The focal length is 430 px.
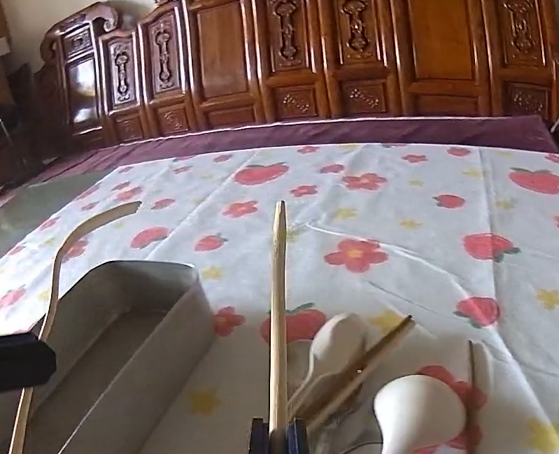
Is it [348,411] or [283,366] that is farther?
[348,411]

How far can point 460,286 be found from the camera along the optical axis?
32.7cm

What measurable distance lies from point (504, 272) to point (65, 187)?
0.859 metres

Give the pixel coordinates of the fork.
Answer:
(55,286)

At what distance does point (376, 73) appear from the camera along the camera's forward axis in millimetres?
1222

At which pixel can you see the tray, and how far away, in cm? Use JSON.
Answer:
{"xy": [140, 269], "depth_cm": 35.2}

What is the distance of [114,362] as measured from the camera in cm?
32.1

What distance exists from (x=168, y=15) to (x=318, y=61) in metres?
0.613

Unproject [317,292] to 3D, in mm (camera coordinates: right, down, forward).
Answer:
(32, 53, 353)

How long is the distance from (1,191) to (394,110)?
5.000ft

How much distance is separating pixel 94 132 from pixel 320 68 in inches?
40.24

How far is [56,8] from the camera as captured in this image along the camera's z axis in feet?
5.345

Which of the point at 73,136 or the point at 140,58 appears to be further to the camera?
the point at 73,136

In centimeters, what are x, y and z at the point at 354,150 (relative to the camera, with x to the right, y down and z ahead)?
(11.4, -12.2, 65.5)

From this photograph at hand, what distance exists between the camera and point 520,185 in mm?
476

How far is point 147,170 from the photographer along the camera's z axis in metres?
0.794

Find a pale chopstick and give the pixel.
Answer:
[277, 332]

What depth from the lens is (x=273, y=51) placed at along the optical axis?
4.381ft

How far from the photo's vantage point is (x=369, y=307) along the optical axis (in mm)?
325
